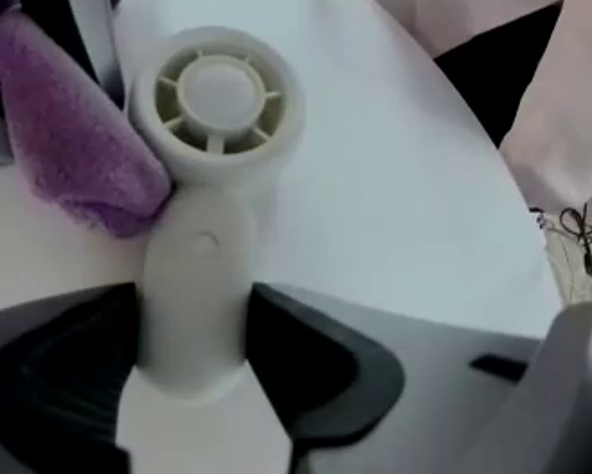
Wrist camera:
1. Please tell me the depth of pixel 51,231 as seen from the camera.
3.5 in
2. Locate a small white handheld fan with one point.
220,96
